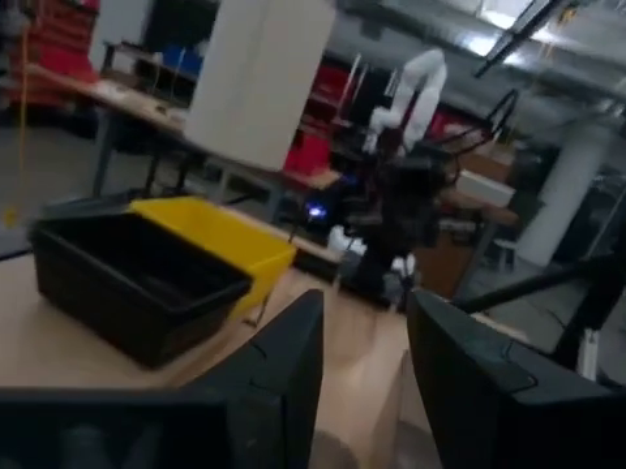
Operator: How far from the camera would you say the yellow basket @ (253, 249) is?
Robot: approx. 51.2cm
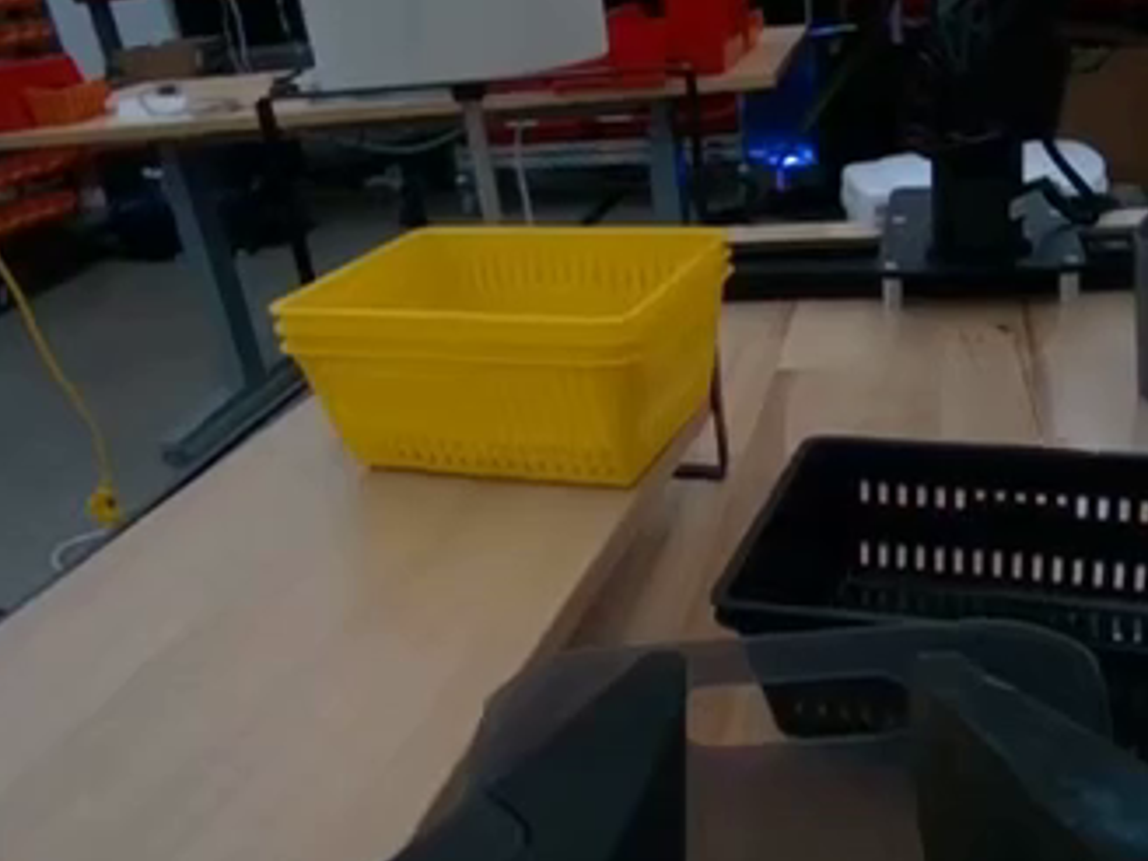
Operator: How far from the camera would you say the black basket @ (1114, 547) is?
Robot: approx. 39.5cm
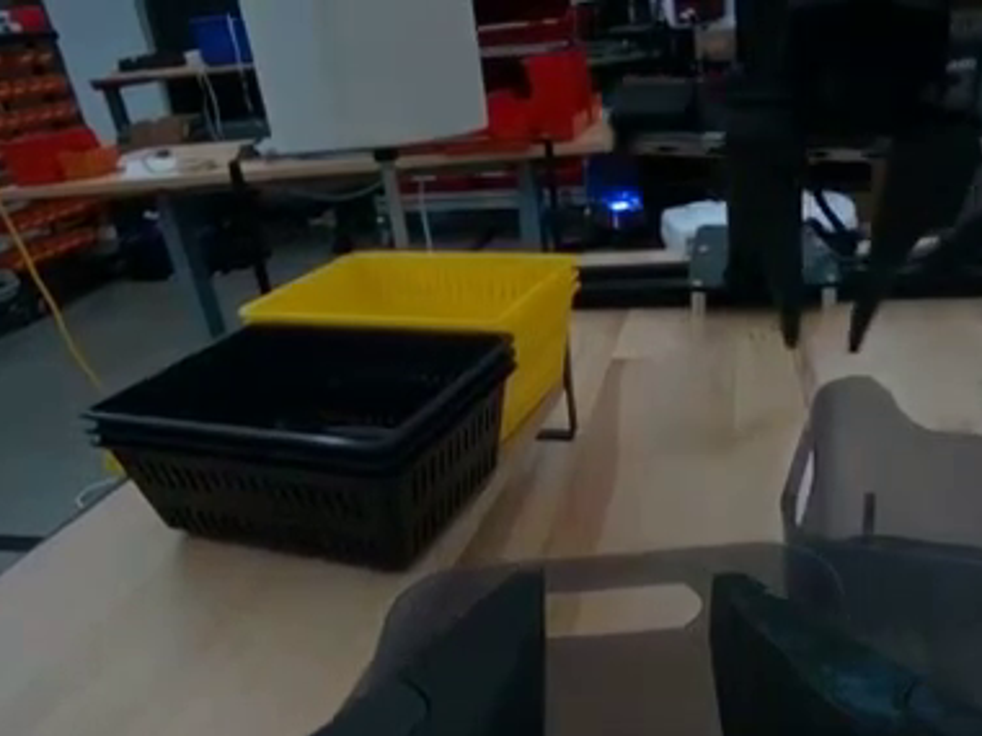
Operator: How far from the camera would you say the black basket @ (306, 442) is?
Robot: approx. 31.0cm
